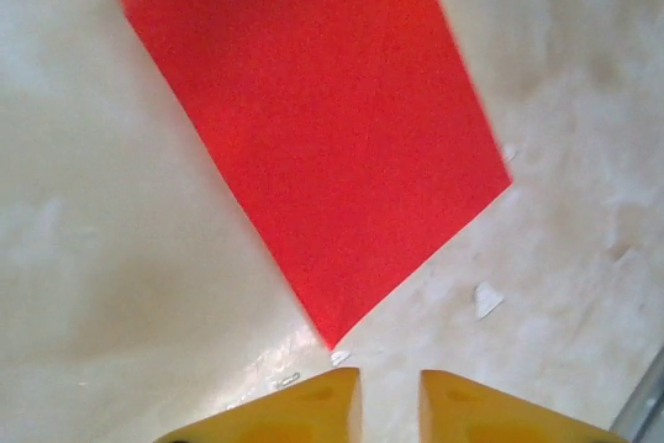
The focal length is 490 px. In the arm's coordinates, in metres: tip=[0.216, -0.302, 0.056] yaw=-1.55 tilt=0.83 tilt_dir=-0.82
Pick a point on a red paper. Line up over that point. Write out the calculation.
Red paper: pixel (311, 63)
Where the gripper would land: (282, 351)
Offset right in the image ≈ 0.007 m
Offset up in the image ≈ 0.079 m
Image right, in the arm's axes = (cos(yaw), sin(yaw)) = (cos(-1.55), sin(-1.55)) = (0.021, -1.000)
Image up, in the arm's axes = (-sin(yaw), cos(yaw)) = (1.000, 0.021)
Move = offset right × image right + offset up × image up = 0.007 × (0.021, -1.000) + 0.079 × (1.000, 0.021) = (0.079, -0.005) m
Target = tip + move = (0.216, -0.302) + (0.079, -0.005) = (0.295, -0.307) m
Distance to move = √(0.079² + (-0.005)²) = 0.079 m
Lined up already (within 0.02 m)? 0.079 ≥ 0.02, so no
